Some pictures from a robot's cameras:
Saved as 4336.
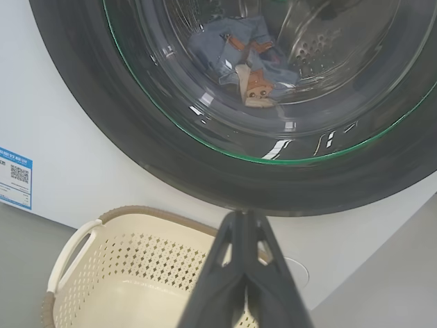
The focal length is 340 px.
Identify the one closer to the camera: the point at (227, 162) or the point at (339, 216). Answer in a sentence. The point at (227, 162) is closer to the camera.
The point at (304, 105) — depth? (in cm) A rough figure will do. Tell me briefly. Depth: 43 cm.
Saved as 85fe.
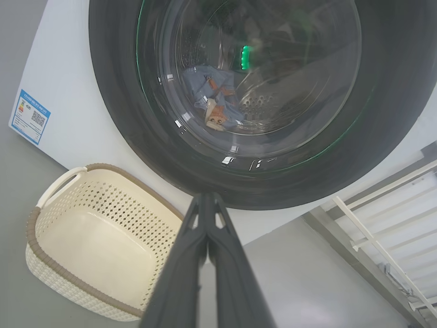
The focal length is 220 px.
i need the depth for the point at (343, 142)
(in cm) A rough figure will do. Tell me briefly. Close to 35 cm.
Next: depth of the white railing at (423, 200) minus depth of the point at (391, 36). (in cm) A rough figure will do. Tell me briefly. by 120 cm
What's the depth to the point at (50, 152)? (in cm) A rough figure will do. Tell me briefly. Close to 49 cm.
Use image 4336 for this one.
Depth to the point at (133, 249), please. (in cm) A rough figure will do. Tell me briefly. 54 cm or so.
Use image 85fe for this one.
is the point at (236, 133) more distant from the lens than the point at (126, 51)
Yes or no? yes
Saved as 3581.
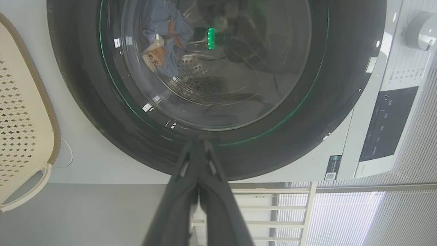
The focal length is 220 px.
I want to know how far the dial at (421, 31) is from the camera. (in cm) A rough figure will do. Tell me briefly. Close to 33 cm.
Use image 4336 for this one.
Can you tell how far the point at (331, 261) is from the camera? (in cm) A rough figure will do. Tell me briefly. Close to 52 cm.
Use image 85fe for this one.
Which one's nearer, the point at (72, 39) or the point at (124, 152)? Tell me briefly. The point at (72, 39), I think.
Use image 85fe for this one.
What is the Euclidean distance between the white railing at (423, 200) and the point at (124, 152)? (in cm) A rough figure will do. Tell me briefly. Around 193 cm.
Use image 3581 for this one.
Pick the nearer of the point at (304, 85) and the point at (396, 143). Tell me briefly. The point at (304, 85).
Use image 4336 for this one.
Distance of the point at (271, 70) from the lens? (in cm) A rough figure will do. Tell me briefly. Close to 46 cm.
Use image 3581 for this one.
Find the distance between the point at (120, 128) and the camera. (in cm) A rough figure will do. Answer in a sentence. The depth is 38 cm.
